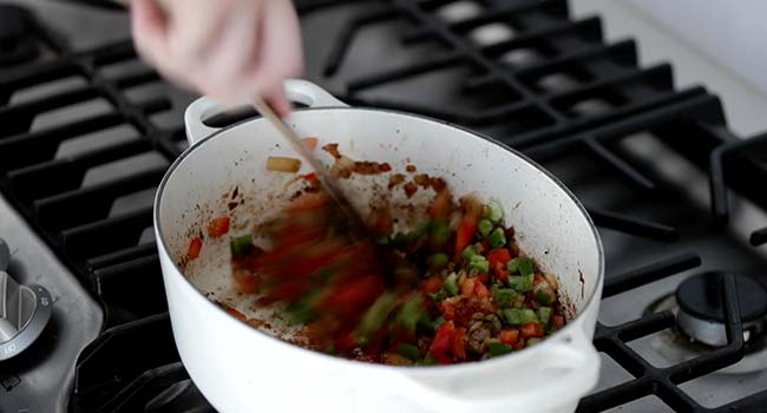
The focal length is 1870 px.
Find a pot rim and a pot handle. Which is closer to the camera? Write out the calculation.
Pot rim: at (355, 361), depth: about 94.9 cm
Pot handle: at (214, 106), depth: about 116.0 cm
Compare the depths: 94.9 < 116.0
Closer to the camera: pot rim
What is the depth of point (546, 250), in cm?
114.7
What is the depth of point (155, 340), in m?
1.135
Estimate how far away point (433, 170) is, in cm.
119.4
